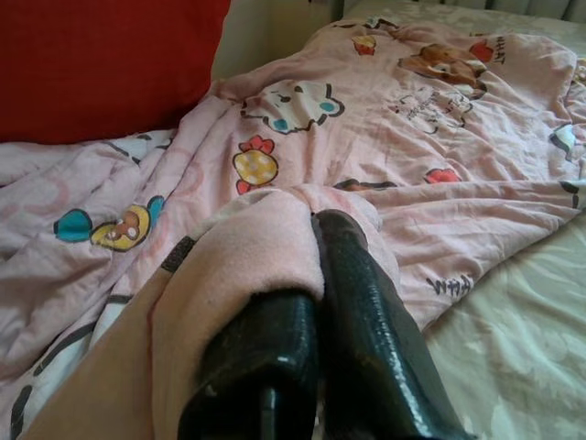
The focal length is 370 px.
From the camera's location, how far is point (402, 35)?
916mm

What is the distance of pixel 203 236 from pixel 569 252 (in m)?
0.55

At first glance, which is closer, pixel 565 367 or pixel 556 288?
pixel 565 367

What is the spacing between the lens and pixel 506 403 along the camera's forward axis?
1.129ft

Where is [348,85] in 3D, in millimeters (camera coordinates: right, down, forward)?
(119, -265, 739)

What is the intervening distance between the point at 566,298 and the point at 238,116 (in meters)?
0.57

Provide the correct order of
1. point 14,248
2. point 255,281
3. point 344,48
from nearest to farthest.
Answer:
1. point 255,281
2. point 14,248
3. point 344,48

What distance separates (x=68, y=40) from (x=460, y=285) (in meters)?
0.51

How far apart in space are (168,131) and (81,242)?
0.28m

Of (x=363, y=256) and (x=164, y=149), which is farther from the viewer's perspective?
(x=164, y=149)

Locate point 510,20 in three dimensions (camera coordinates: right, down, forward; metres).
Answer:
(0.641, -0.567, 1.048)

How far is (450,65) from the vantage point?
2.642 ft

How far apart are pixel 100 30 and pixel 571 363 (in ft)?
2.10

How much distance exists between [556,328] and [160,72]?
24.92 inches

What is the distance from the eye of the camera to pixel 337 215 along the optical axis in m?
0.08

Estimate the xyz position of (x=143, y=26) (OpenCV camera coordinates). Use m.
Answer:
(-0.194, -0.253, 0.483)

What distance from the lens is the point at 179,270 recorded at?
7.9 centimetres

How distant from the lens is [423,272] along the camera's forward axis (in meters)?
0.39

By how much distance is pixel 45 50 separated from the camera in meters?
0.40

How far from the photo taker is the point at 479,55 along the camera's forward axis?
0.84 m

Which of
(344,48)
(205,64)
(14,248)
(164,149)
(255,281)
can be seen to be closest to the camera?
(255,281)

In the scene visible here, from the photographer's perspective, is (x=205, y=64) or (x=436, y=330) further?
(x=205, y=64)

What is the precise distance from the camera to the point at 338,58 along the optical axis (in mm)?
825
